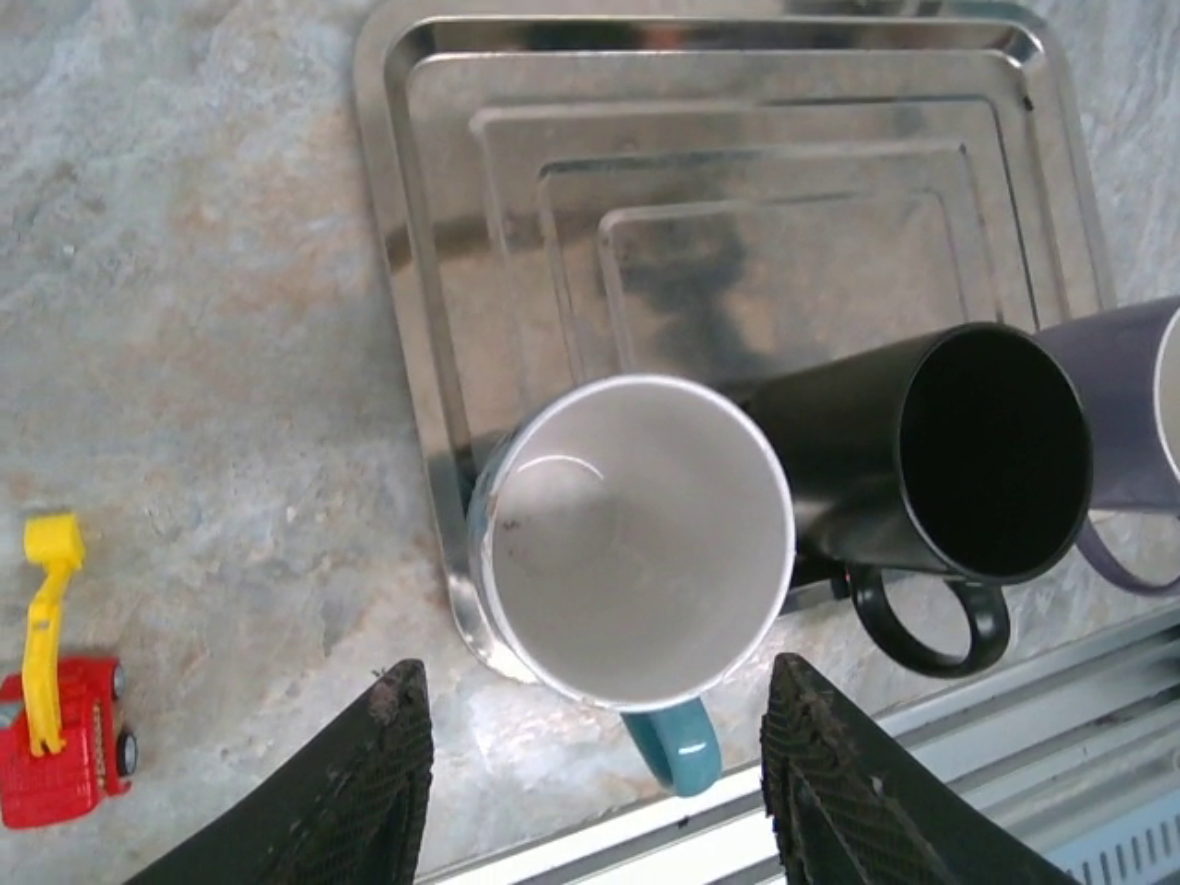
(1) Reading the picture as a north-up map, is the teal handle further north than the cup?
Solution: No
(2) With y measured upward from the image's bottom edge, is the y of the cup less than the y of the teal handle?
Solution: No
